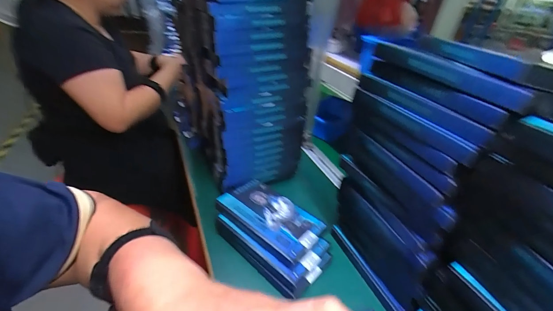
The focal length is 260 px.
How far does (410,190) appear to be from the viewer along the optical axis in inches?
11.86

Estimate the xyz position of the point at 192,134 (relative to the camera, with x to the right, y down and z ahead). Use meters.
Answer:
(-0.208, -0.052, 0.652)

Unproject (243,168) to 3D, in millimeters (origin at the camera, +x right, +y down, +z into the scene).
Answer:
(-62, 24, 493)

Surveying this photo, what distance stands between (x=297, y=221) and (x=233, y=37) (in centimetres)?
29.6

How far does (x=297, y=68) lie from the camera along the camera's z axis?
46.7 centimetres

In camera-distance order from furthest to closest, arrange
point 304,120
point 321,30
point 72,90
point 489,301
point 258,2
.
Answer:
point 72,90 > point 321,30 > point 304,120 > point 258,2 > point 489,301

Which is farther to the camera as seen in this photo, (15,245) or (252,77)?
(252,77)

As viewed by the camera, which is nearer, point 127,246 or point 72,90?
point 127,246

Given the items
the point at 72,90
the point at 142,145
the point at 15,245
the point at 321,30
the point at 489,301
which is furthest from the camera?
the point at 142,145

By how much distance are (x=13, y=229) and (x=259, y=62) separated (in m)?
0.354

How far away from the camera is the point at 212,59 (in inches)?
16.16

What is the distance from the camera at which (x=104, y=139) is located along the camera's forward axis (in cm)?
70.6

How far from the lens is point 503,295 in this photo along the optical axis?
242mm

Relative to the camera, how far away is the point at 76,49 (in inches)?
23.58

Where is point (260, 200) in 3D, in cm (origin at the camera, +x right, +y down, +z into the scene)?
(-2.7, 7.7, 44.6)

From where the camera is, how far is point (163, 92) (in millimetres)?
743

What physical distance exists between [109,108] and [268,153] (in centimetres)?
46.3

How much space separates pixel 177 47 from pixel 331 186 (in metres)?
0.801

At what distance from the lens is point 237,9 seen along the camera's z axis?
1.306ft

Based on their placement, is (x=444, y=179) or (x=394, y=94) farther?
(x=394, y=94)

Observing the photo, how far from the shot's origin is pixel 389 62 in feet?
1.045

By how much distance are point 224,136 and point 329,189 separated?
0.802ft

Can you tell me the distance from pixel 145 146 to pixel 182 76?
0.755 ft
